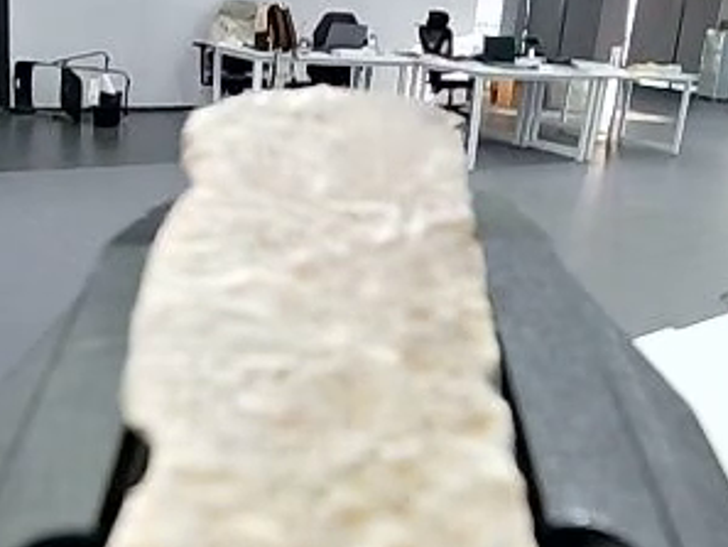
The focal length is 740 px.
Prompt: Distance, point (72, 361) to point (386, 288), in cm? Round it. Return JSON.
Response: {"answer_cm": 3}

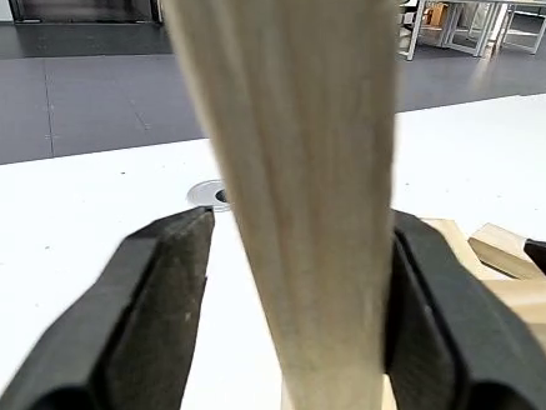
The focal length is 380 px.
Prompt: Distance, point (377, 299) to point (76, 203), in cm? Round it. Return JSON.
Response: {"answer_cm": 34}

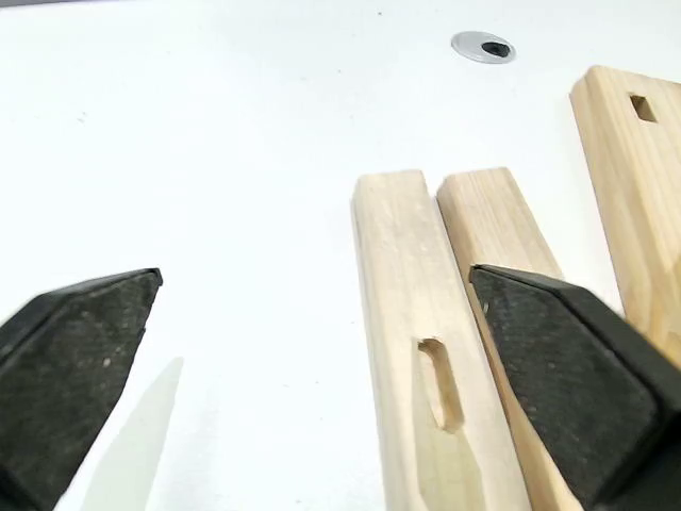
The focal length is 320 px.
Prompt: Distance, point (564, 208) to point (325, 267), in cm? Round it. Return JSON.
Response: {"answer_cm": 15}

